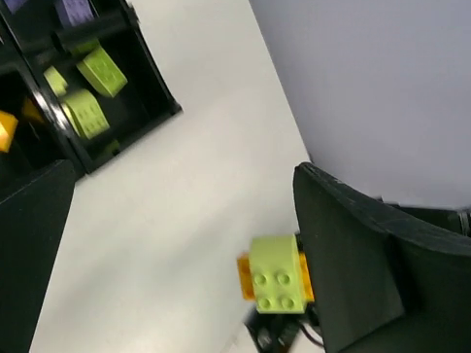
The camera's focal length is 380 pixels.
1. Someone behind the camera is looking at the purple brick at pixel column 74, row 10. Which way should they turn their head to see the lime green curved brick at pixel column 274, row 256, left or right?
right
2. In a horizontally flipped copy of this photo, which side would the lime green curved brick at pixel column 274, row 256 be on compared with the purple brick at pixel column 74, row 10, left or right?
left
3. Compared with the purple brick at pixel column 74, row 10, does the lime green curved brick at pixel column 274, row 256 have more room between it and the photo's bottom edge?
no
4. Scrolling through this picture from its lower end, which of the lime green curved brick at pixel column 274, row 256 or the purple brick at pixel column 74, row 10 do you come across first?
the lime green curved brick
